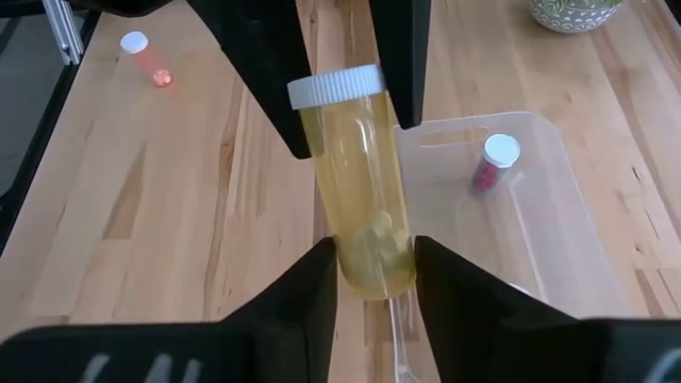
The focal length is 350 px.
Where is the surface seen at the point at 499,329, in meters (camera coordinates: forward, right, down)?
(0.056, 0.025, 0.023)

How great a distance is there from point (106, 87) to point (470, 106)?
1.415 ft

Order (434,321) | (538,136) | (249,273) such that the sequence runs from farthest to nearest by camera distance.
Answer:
(538,136), (249,273), (434,321)

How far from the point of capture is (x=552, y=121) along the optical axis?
342 millimetres

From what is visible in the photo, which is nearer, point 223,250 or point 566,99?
point 223,250

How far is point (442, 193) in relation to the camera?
0.321 m

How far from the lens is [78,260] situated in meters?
0.327

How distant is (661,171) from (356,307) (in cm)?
30.0

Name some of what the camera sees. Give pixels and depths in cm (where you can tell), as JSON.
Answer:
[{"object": "clear bin", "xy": [532, 214]}, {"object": "red-bodied bottle", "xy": [492, 164], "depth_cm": 27.2}]

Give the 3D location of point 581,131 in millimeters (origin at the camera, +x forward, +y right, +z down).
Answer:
(335, 229, -59)

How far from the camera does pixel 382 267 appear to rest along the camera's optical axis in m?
0.098

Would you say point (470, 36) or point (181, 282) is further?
point (470, 36)

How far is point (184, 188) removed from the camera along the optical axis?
34.9 centimetres

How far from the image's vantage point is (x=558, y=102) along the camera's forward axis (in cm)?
35.1

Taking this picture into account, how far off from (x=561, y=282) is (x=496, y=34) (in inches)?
11.11

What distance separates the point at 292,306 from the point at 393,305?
9.36 inches

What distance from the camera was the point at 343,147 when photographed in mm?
90

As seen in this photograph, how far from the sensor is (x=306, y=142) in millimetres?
98
